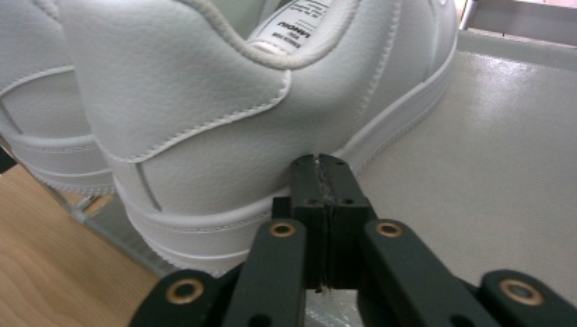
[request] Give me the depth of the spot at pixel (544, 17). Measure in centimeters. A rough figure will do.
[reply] 130
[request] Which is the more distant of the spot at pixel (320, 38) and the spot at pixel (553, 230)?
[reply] spot at pixel (553, 230)
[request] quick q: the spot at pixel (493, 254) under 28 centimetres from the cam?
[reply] Yes.
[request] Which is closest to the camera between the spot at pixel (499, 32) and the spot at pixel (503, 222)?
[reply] spot at pixel (503, 222)
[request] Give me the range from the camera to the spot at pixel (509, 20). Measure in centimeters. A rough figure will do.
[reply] 137
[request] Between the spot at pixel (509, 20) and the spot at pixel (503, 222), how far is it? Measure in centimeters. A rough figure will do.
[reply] 166
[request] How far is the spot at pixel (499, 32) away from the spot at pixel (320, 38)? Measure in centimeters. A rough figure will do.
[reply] 175
